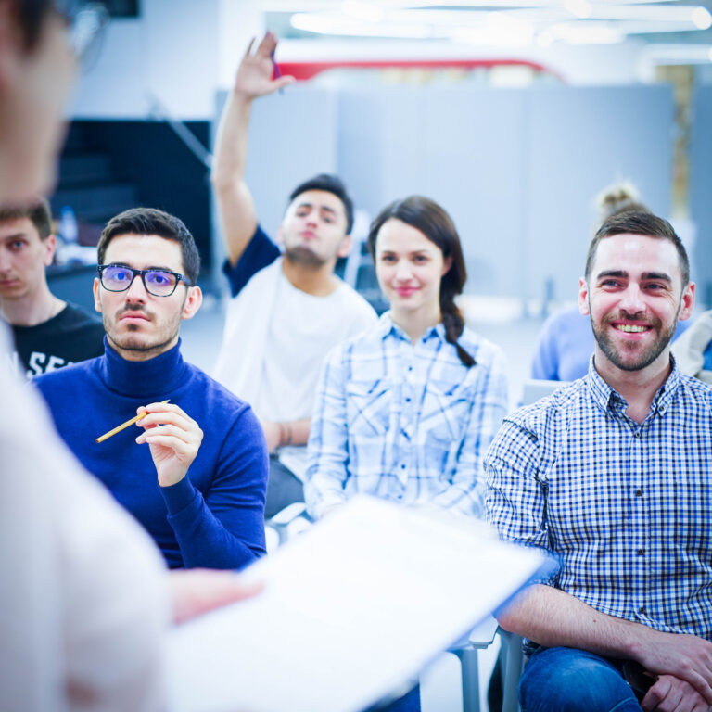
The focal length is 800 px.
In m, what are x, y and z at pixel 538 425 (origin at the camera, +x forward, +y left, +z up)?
(1.63, -0.37, -0.14)

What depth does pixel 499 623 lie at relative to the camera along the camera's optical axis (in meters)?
1.53

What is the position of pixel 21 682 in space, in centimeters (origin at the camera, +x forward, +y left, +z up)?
(50, 21, -20)

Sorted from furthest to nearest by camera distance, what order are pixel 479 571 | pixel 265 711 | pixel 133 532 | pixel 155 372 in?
1. pixel 155 372
2. pixel 479 571
3. pixel 265 711
4. pixel 133 532

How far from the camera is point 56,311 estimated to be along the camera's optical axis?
2182 mm

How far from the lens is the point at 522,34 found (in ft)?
34.3

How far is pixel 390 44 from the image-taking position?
12.7 metres

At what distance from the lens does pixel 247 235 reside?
2.69m

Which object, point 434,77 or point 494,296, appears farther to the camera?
point 434,77

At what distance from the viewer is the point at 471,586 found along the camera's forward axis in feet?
2.66

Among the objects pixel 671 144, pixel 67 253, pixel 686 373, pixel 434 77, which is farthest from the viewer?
pixel 434 77

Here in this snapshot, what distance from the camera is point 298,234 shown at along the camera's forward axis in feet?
9.06

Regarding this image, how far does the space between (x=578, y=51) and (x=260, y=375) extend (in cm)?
1319

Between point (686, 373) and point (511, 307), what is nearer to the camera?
point (686, 373)

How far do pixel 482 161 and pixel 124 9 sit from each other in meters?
3.60

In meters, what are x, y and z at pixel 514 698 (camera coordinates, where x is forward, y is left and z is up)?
(1.65, -0.33, -0.71)

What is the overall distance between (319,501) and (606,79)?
536 inches

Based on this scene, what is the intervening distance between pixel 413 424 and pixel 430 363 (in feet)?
0.58

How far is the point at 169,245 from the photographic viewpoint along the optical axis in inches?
66.3

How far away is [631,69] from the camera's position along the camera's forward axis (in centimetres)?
1404

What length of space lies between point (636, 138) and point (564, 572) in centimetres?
565

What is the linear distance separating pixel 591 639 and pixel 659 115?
19.3ft
